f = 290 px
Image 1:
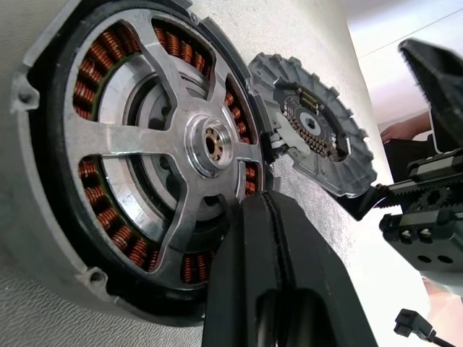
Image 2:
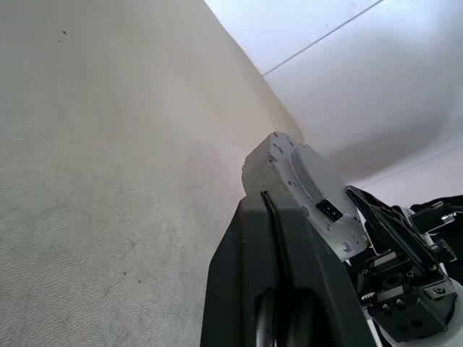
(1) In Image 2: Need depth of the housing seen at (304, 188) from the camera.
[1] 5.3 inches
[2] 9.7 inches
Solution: 1
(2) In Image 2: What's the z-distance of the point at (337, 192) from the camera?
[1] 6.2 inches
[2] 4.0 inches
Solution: 1
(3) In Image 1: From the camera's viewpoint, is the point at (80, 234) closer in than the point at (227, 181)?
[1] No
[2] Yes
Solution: 2
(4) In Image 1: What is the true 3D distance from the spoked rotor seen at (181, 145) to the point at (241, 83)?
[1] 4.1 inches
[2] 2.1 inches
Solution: 2
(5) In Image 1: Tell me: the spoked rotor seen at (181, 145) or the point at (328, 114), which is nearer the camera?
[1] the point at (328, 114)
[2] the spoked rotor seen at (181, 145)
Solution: 2
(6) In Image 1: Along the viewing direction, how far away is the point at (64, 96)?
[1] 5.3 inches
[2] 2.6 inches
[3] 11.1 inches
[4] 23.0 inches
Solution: 2
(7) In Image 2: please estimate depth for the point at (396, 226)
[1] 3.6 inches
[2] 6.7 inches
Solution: 2
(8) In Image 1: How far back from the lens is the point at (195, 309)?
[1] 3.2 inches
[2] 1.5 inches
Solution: 1
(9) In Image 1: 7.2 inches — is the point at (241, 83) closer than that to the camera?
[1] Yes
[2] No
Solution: 1
